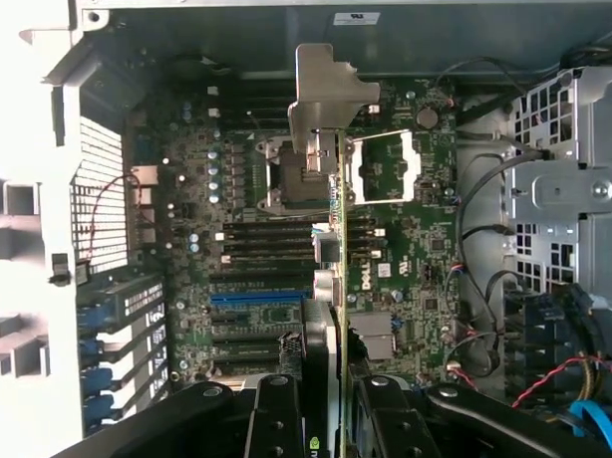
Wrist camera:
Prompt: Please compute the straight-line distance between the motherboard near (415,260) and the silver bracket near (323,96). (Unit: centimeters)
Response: It comes to 28.8 cm.

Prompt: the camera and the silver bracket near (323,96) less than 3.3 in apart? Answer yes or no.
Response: no

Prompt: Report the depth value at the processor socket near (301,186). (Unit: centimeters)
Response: Close to 37.6 cm.

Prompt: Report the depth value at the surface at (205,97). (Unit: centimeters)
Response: 36.9 cm, roughly.

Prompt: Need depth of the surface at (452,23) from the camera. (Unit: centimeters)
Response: Depth: 26.7 cm.

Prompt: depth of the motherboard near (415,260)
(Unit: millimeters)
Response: Somewhere near 384 mm.

